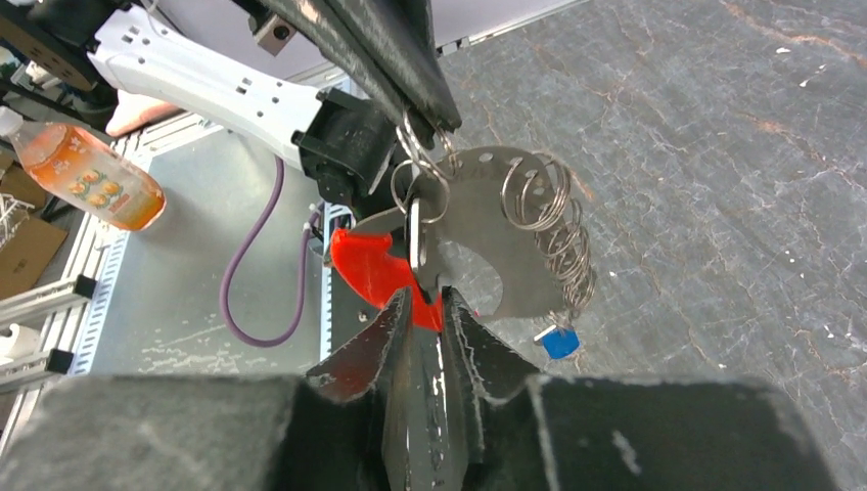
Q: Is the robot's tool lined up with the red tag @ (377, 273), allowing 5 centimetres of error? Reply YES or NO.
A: YES
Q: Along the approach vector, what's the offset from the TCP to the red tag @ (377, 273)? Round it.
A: 2 centimetres
